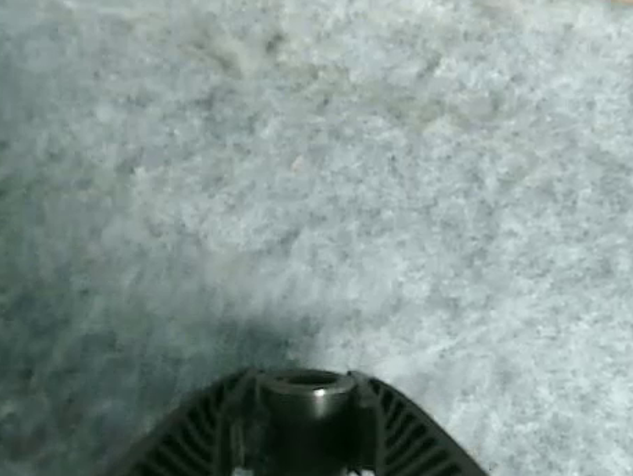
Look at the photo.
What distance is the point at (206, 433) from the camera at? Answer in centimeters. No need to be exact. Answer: 10 centimeters
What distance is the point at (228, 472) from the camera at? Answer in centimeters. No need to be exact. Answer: 10 centimeters
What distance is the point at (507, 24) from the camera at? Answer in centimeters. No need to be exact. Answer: 16 centimeters
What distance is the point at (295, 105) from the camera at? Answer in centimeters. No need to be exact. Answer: 14 centimeters
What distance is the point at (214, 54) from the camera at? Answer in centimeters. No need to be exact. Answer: 15 centimeters
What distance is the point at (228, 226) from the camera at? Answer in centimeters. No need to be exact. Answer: 14 centimeters
